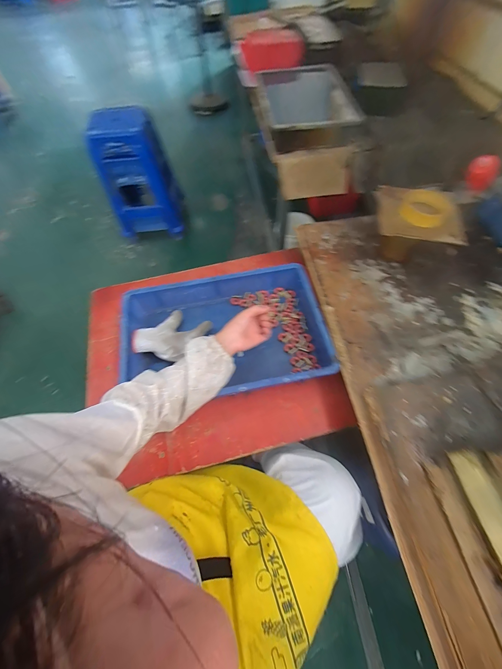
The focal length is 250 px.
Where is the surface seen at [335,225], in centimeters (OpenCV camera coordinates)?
(23.2, -30.0, 69.0)

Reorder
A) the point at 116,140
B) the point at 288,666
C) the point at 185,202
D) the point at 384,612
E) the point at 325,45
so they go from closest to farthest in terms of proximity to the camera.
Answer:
the point at 288,666, the point at 384,612, the point at 325,45, the point at 116,140, the point at 185,202

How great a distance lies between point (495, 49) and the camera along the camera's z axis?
890 mm

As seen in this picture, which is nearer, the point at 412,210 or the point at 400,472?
the point at 400,472

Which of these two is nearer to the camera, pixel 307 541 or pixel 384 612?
pixel 307 541

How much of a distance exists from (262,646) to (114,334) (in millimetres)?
627

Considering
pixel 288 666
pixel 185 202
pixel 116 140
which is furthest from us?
pixel 185 202

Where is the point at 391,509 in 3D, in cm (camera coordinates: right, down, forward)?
(21.6, 26.9, 38.6)

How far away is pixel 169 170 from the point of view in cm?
152.3

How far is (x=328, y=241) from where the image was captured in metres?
0.66

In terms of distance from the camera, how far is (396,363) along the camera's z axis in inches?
19.46

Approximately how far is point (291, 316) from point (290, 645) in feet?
1.81

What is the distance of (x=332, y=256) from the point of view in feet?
2.06

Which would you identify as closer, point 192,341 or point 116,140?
point 192,341

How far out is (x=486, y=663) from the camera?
0.30 meters

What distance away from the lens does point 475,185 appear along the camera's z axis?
2.203 feet

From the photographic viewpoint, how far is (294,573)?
35.9 centimetres

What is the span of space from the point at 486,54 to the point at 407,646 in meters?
2.11

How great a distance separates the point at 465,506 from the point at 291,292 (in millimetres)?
514

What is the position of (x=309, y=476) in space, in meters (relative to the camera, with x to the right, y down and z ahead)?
(0.097, 0.238, 0.419)

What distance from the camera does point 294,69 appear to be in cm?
100.2

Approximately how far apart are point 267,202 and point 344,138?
3.741ft

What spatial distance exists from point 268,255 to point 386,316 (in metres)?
0.37
